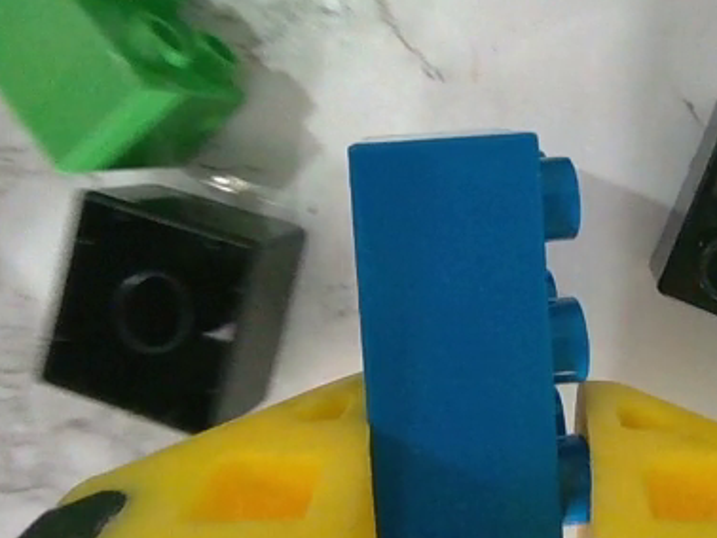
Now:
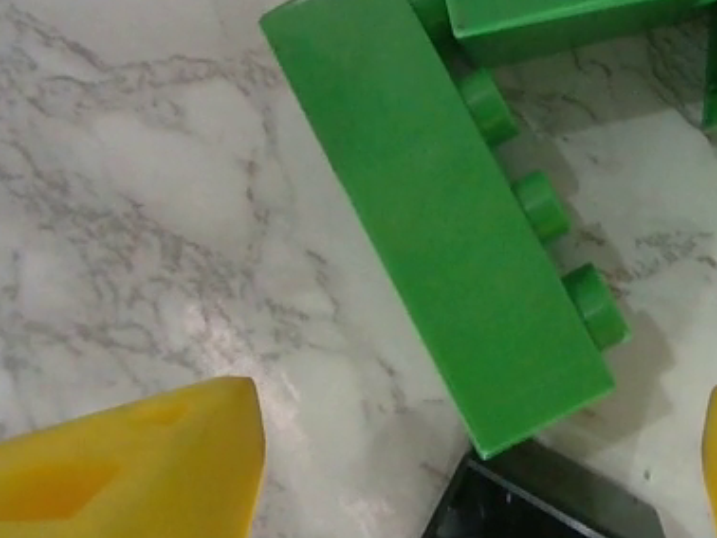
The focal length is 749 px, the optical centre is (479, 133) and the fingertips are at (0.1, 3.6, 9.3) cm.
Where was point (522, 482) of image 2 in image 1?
[136, 205]
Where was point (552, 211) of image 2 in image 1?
out of view
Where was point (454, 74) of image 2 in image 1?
out of view
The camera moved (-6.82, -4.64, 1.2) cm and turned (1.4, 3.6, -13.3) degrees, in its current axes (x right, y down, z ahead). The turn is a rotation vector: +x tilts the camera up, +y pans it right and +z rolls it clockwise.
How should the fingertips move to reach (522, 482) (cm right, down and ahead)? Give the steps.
Match in image 1: (136, 205)
Lens distortion: small
With the camera's turn undone = (136, 205) rotated by (-1.4, -3.6, 13.3) degrees = (67, 137)
Shift in x = 67 - 522 = -455 px
Pixels from centre = 67 - 479 = -412 px
Depth = (focal length * move right - pixels from centre * move ahead) / shift = (749 * (-6.82) - (-412) * 1.2) / (-455) = (-5108.18 - (-494.4)) / (-455) = -4613.78 / (-455) = 10.1 cm
Right of the camera = (x - centre x) * depth / focal length = (522 - 479) * 10.1 / 749 = 0.6 cm
Down from the camera = (y - centre y) * depth / focal length = (482 - 133) * 10.1 / 749 = 4.7 cm
From the fingertips = (right, down, depth) - fingertips = (0.6, 4.7, 10.1) - (0.1, 3.6, 9.3) = (0.5, 1.1, 0.8) cm
Between the fingers? maybe
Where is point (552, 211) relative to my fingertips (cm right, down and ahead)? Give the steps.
Match in image 1: out of view, so can't triangulate
Estimated depth: about 9.8 cm
Right of the camera = (x - centre x) * depth / focal length = (552 - 479) * 9.8 / 749 = 1.0 cm
Down from the camera = (y - centre y) * depth / focal length = (211 - 133) * 9.8 / 749 = 1.0 cm
From the fingertips = (right, down, depth) - fingertips = (1.0, 1.0, 9.8) - (0.1, 3.6, 9.3) = (0.9, -2.6, 0.5) cm
Between the fingers? no
